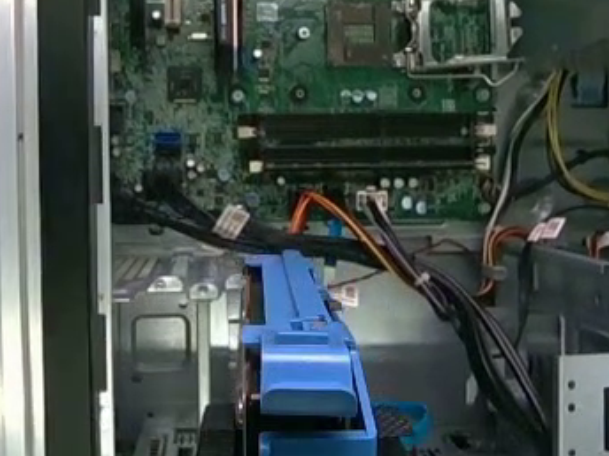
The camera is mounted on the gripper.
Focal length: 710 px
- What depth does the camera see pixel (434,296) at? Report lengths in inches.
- Roughly 15.7 inches from the viewpoint.
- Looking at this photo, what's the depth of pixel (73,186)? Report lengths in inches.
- Maybe 10.7 inches.
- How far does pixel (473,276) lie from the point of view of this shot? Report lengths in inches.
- Somewhere near 18.5 inches.
